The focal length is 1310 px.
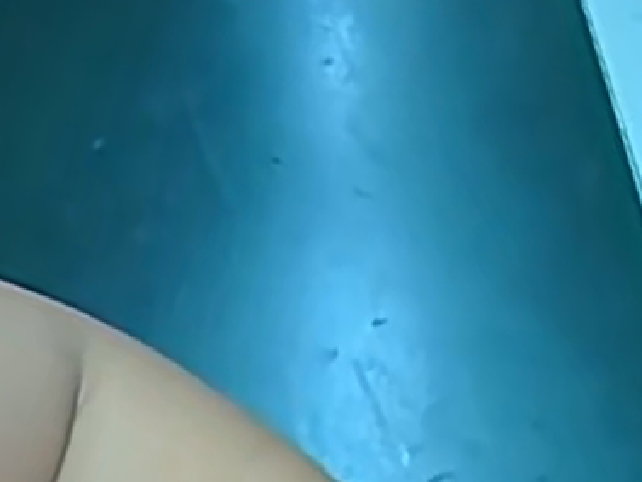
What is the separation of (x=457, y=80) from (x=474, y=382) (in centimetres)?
16.8

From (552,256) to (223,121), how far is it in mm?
155

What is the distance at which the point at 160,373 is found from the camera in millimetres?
369

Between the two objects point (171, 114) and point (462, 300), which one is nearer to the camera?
point (462, 300)

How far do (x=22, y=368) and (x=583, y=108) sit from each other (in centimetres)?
27.9

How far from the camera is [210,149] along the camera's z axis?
55.3 centimetres

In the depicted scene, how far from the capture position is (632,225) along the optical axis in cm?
49.4

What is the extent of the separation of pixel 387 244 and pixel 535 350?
0.08 m

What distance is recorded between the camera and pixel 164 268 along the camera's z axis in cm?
50.3

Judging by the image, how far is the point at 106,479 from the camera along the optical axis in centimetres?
33.4

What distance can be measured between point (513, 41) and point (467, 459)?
0.24m

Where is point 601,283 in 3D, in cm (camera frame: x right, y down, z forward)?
(10.2, 1.5, 47.2)

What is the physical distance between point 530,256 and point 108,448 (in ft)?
0.66

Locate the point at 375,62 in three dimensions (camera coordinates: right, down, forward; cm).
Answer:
(2.5, -7.8, 58.5)

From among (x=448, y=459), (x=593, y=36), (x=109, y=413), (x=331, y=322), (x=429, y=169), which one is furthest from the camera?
(x=593, y=36)

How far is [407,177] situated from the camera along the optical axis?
0.53m

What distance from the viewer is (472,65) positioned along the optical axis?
0.58 meters

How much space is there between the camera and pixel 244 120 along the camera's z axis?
561 millimetres

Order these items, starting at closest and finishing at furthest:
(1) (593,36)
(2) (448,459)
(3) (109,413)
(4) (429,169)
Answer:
(3) (109,413)
(2) (448,459)
(4) (429,169)
(1) (593,36)

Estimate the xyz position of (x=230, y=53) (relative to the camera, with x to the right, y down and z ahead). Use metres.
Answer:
(-0.037, -0.081, 0.599)

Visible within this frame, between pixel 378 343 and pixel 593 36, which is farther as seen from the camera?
pixel 593 36

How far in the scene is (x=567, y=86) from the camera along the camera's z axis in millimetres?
561
